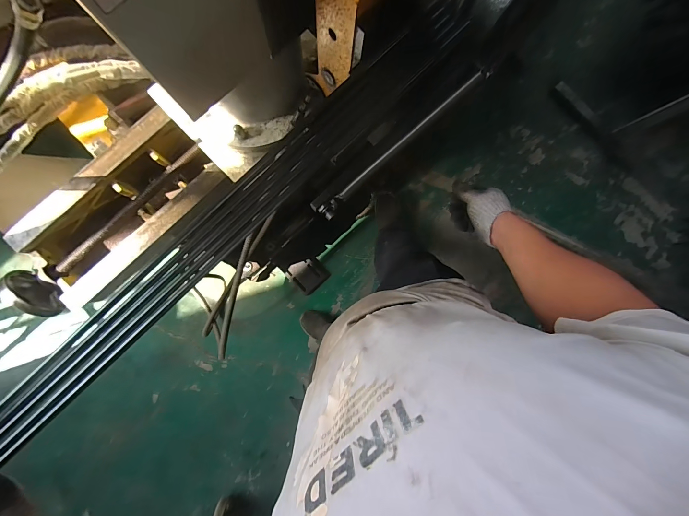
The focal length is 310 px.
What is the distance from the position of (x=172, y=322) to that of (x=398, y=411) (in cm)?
141.3

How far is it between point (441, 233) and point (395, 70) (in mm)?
1220

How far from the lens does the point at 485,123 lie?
57.28 inches

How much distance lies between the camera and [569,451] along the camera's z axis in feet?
0.47

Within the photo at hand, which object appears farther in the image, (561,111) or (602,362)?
(561,111)

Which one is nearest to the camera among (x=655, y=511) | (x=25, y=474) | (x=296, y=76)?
(x=655, y=511)

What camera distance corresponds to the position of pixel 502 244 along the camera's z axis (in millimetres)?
528

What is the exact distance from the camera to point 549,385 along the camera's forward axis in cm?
17.1

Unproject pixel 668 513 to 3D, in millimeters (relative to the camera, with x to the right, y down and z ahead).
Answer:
(122, 96, 116)

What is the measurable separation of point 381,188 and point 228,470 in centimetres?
143.0

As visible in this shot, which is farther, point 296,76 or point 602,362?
point 296,76

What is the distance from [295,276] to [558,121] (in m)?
1.57

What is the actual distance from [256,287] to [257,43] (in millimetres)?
1055

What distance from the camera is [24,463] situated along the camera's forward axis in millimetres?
1208

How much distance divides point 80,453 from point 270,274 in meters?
1.08

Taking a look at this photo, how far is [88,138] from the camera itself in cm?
89.0

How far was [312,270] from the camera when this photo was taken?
1.43 m

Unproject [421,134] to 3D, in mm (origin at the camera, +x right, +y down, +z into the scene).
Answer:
(334, -541, 1344)

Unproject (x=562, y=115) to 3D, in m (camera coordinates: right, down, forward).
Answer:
(1.125, -0.738, 1.592)

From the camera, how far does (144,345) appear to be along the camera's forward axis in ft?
4.42

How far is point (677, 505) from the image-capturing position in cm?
11.7

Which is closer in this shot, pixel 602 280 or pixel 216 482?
pixel 602 280

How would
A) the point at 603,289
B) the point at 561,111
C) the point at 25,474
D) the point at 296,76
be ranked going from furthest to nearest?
the point at 561,111
the point at 25,474
the point at 296,76
the point at 603,289
